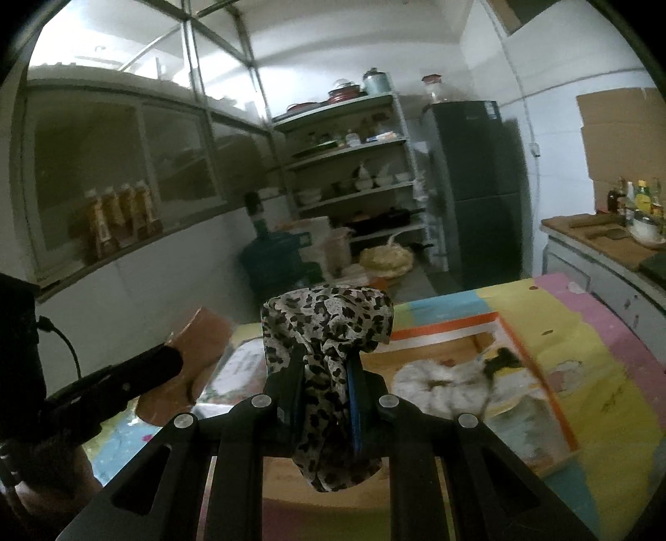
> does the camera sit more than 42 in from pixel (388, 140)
yes
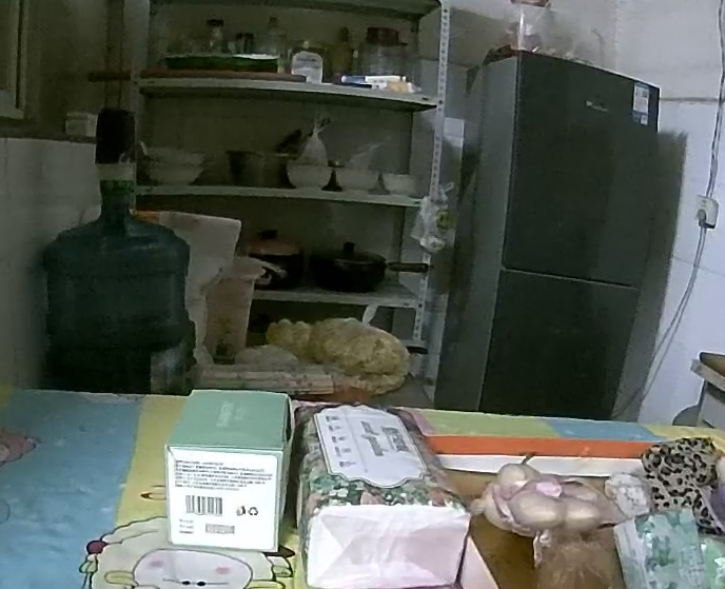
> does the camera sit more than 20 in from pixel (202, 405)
no
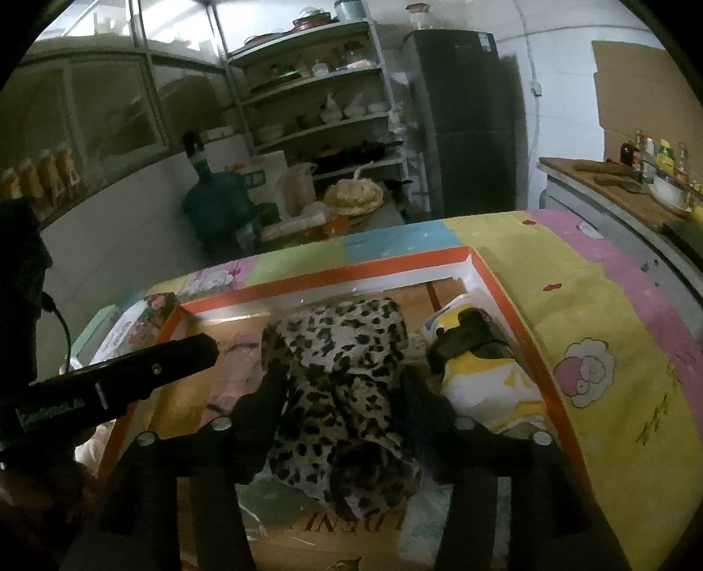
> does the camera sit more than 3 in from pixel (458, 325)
yes
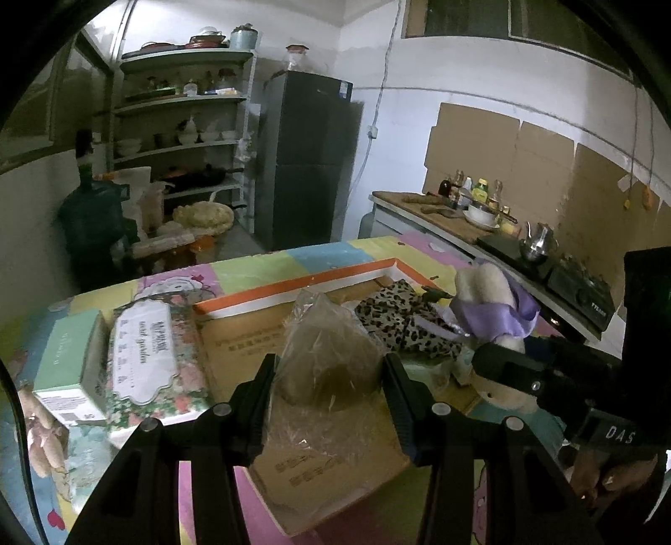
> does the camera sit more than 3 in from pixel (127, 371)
yes
